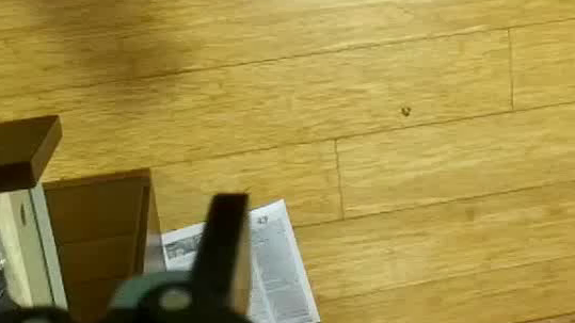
Which one is deeper in the image, the spot at pixel (445,253) or the spot at pixel (52,215)? -> the spot at pixel (445,253)
What distance separates the printed paper @ (275,276) from the camera? -> 1.27 metres
How far does the camera sit from the spot at pixel (453,310)? -> 1.35 metres
depth of the spot at pixel (262,44) -> 1.17 metres
Measured from the camera, is the spot at pixel (468,286) farther than the spot at pixel (143,43)? (Y/N) -> Y
